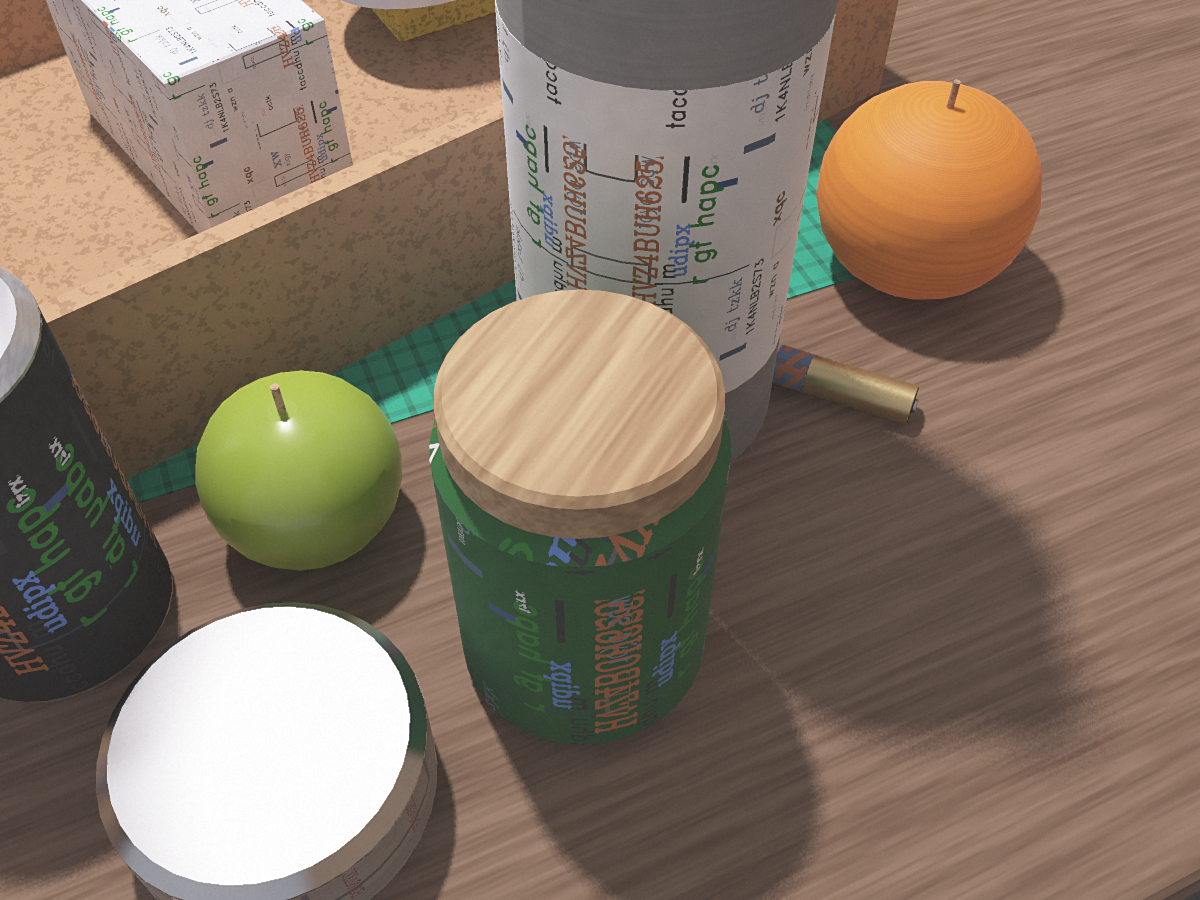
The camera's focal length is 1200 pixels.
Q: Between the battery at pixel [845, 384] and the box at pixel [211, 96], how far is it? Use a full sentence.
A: Measured in 3D, the distance from the box at pixel [211, 96] to the battery at pixel [845, 384] is 24.4 cm.
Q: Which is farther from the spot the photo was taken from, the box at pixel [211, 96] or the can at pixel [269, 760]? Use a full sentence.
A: Out of the box at pixel [211, 96] and the can at pixel [269, 760], the one further from the camera is the box.
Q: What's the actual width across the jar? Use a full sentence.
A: In reality, the jar is 6.7 cm wide.
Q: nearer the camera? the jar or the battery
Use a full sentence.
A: Weighing the jar against the battery for camera distance, the nearer is the jar.
